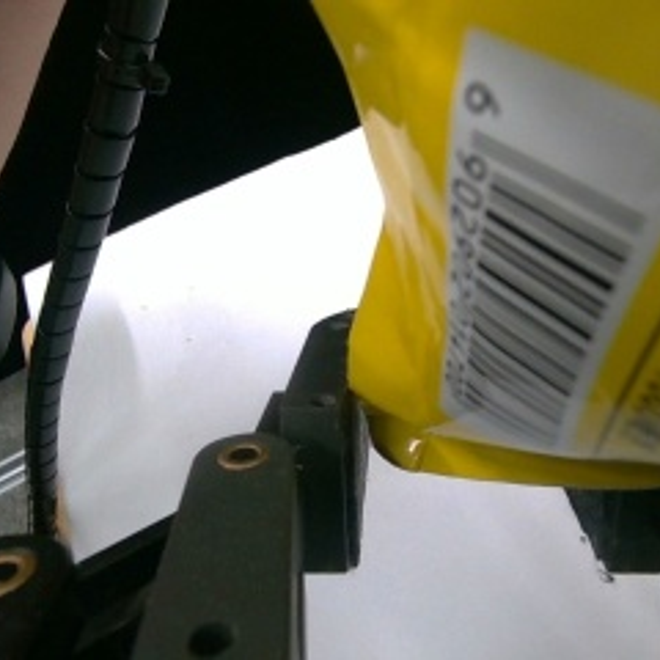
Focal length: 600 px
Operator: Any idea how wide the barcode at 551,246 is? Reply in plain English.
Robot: Something like 1.4 centimeters.
